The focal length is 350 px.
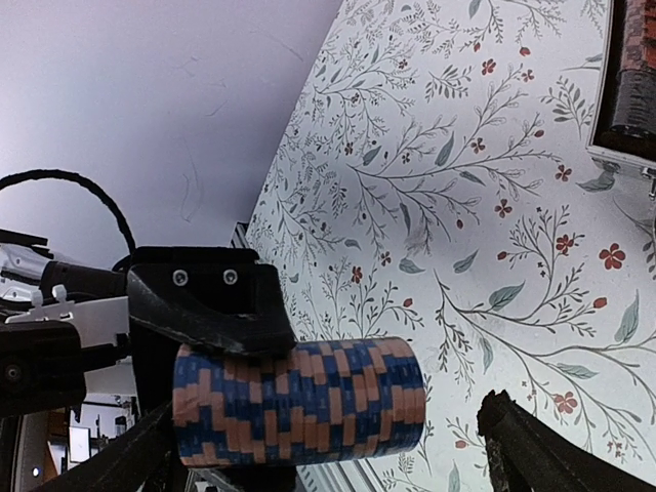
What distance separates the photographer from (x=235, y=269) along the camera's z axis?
0.465 feet

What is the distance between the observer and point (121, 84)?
0.504 metres

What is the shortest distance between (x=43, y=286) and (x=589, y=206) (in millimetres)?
348

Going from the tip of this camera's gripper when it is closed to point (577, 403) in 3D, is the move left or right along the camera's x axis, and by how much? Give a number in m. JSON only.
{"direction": "right", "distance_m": 0.153}

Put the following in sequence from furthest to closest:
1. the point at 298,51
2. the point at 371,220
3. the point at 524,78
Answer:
the point at 298,51 > the point at 371,220 > the point at 524,78

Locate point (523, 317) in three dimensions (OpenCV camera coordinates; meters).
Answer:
(0.133, 0.050, 0.213)

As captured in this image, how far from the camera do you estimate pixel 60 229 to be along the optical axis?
1.878 ft

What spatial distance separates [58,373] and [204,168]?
1.974 feet

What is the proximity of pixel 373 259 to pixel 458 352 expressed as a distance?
137mm

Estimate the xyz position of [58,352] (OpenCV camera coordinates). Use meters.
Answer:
(-0.109, 0.044, 0.107)

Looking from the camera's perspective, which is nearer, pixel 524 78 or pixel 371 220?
pixel 524 78

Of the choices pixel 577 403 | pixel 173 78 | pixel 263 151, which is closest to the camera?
pixel 577 403

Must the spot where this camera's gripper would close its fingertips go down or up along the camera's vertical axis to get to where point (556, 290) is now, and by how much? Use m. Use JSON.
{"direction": "up", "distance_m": 0.022}

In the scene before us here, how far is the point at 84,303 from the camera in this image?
0.138 m

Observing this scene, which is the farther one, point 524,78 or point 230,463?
point 524,78

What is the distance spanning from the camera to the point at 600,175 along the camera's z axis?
0.585 feet

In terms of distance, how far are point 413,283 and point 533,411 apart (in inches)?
6.02

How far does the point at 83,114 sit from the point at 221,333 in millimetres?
640

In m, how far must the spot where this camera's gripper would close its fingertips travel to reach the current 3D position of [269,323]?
0.035

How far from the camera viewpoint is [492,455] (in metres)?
0.082

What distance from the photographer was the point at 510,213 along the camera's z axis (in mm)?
236

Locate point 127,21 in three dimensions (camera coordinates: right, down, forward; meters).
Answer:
(-0.351, -0.387, 0.451)

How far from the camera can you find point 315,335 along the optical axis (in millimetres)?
420

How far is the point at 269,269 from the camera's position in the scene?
0.151 meters

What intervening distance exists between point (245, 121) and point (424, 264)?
0.498 metres

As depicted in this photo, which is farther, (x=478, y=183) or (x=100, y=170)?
(x=100, y=170)

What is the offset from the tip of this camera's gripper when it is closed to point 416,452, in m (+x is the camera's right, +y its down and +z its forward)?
(0.073, 0.128, 0.166)
